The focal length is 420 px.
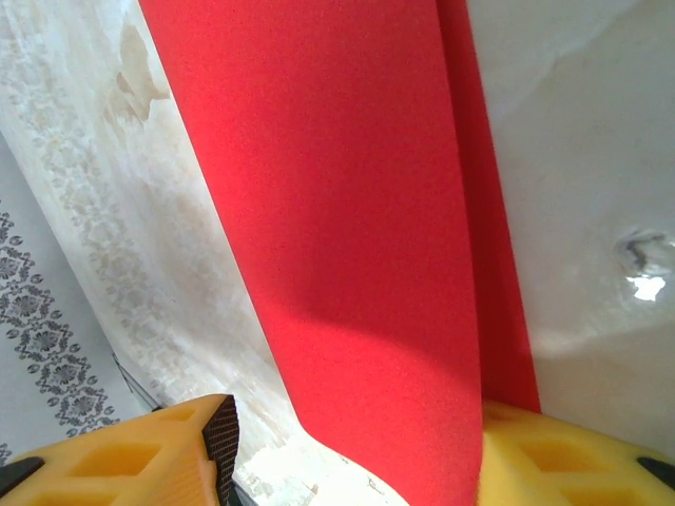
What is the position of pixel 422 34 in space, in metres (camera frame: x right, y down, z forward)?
(0.013, -0.034, 0.062)

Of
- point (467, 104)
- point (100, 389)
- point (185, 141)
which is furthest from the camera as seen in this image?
point (100, 389)

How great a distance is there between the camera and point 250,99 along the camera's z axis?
100mm

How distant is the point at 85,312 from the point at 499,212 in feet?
2.321

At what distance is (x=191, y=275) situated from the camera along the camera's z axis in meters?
0.196

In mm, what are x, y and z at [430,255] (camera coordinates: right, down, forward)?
(18, 0, 80)

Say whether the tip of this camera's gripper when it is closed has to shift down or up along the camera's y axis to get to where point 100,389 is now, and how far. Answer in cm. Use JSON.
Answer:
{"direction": "down", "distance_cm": 17.6}

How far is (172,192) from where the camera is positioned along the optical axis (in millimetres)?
170

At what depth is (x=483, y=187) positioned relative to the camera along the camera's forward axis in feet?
0.217

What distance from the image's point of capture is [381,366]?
4.16 inches

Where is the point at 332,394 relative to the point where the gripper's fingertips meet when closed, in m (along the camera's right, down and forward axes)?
(-0.002, 0.009, 0.039)

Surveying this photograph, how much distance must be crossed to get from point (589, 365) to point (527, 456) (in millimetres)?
18

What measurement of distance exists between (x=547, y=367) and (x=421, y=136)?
1.80 inches

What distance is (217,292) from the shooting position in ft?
0.587

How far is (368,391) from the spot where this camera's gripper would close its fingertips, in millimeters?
23

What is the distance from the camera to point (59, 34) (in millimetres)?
191

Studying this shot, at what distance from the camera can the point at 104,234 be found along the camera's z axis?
306 mm

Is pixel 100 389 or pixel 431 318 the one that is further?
pixel 100 389

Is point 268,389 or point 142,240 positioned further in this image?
point 142,240

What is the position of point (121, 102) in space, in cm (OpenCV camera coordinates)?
(-8.9, -6.3, 16.9)

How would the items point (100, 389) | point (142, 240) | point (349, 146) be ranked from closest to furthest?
point (349, 146)
point (142, 240)
point (100, 389)

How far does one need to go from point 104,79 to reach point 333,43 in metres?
0.142

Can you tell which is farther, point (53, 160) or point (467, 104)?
point (53, 160)

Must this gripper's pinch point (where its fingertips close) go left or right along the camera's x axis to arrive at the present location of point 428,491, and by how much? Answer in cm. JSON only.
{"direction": "right", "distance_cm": 2.4}

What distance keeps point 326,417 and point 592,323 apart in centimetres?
10.2

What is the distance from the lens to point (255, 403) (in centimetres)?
20.6
